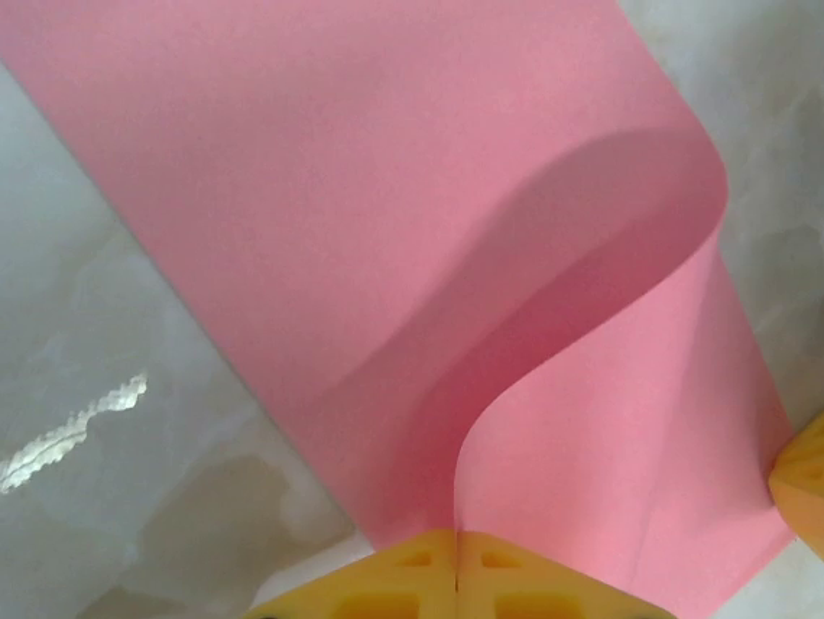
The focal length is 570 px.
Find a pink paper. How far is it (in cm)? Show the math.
Location: (435, 216)
Edges: (250, 385), (662, 74)
Size in pixels = √((662 − 250)² + (385 − 74)²) = 516 px
Real size ≈ 9.9 cm
Depth = focal length × real size ÷ size in pixels = 570 × 9.9 ÷ 516 = 10.9 cm
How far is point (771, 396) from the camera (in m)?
0.134
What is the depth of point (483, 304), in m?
0.107
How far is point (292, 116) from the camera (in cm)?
9.2
